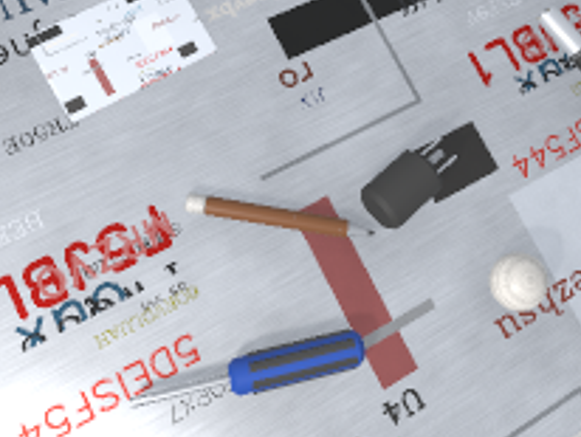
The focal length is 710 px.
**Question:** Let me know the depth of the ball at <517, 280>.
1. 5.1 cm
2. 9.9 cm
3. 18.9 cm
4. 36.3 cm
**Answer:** 4

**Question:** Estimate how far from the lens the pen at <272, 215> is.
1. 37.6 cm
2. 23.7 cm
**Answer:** 1

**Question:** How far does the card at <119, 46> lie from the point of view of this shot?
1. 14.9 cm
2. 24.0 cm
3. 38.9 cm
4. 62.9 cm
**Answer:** 3

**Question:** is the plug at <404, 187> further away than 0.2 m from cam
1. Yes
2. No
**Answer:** 1

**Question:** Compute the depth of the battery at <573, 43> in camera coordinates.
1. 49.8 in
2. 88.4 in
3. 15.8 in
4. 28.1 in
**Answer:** 3

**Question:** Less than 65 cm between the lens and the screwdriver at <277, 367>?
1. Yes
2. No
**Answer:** 1

